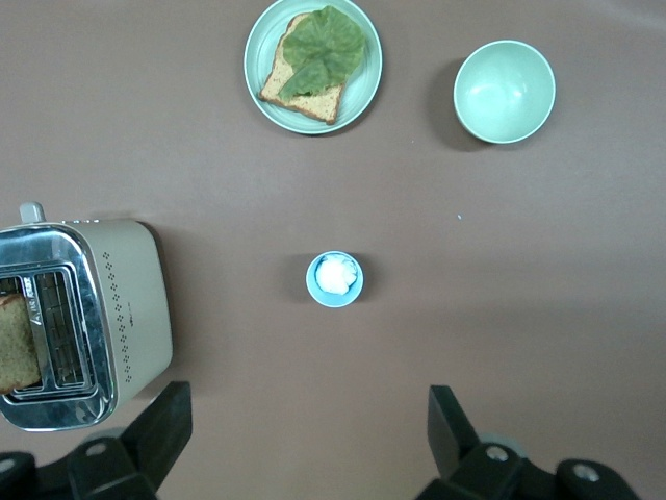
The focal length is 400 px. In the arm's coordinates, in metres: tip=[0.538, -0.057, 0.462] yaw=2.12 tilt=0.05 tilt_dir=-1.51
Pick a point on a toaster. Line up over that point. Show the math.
Toaster: pixel (88, 278)
Spot straight below the gripper: (343, 279)
Offset right in the picture ≈ -0.290 m
Offset up in the picture ≈ 0.020 m
Picture right, in the arm's axes = (cos(yaw), sin(yaw)) = (cos(2.12), sin(2.12)) = (-0.522, 0.853)
Picture up, in the arm's axes = (-sin(yaw), cos(yaw)) = (-0.853, -0.522)
Move = offset right × picture right + offset up × picture up = -0.290 × (-0.522, 0.853) + 0.020 × (-0.853, -0.522) = (0.134, -0.258) m
Goal = tip + move = (0.538, -0.057) + (0.134, -0.258) = (0.672, -0.315) m
Distance to move = √(0.134² + (-0.258)²) = 0.291 m
Lined up before the move (within 0.02 m)? 0.291 ≥ 0.02, so no
